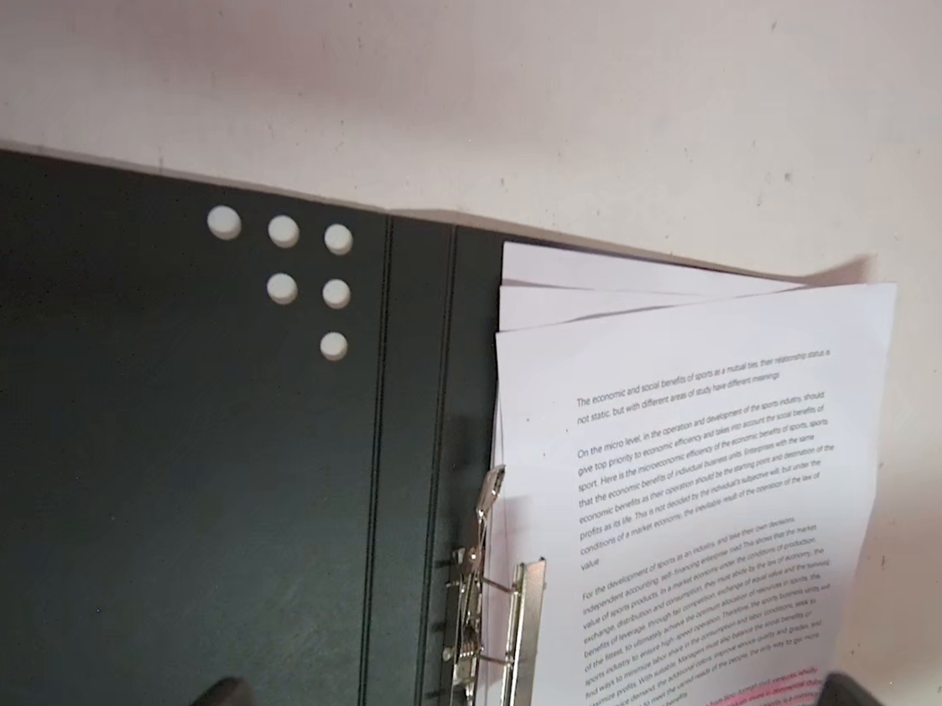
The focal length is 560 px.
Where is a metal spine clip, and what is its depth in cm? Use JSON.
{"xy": [465, 590], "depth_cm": 19.9}
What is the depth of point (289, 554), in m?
0.176
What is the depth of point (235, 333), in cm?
15.8
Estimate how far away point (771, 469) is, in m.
0.275
